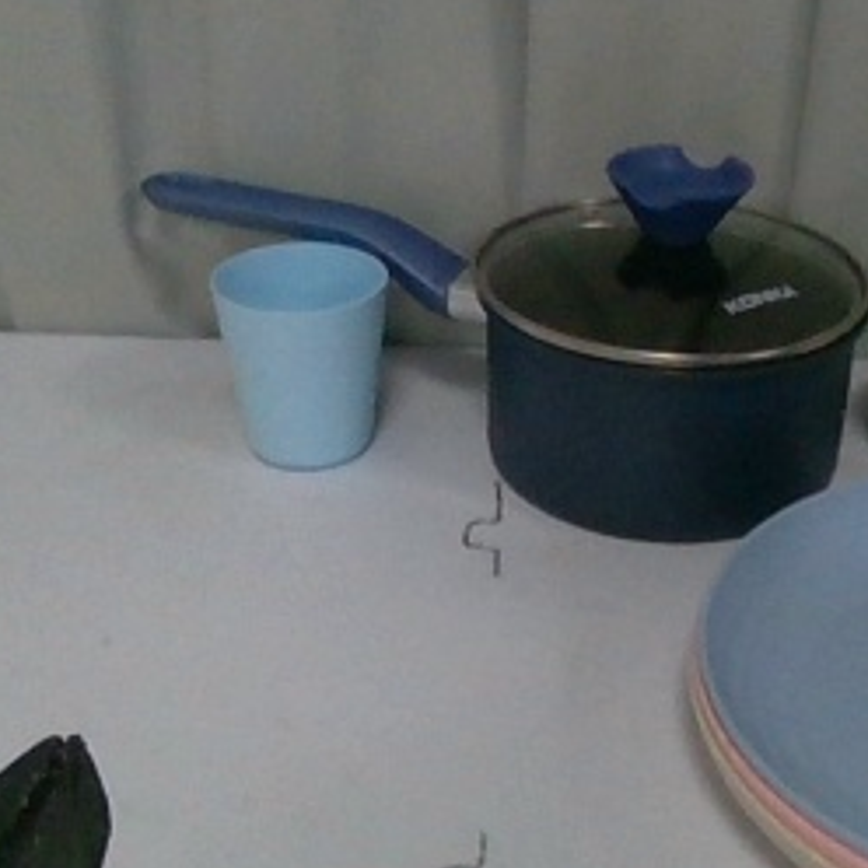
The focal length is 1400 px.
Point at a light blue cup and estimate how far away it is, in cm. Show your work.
Position in the image: (292, 358)
Endpoints: (299, 243), (299, 467)
Apparent size = 467 - 243 = 224 px
True size ≈ 10.2 cm
Depth = focal length · true size / apparent size = 1400 · 10.2 / 224 = 63.7 cm
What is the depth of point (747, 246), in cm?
60.5
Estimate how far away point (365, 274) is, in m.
0.622
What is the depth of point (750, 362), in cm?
53.3
